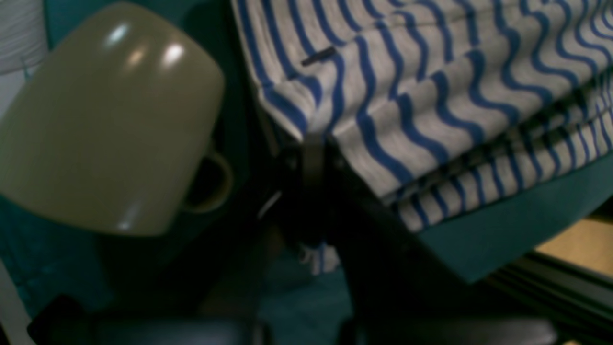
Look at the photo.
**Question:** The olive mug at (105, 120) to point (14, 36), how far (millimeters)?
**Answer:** approximately 136 millimeters

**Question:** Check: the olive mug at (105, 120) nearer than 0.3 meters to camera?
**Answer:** yes

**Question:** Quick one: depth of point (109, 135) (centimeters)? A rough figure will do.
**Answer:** approximately 12 centimeters

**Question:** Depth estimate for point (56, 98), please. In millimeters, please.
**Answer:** approximately 110 millimeters

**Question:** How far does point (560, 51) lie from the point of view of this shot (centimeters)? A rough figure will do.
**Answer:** approximately 18 centimeters

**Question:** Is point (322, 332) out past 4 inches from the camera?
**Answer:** yes

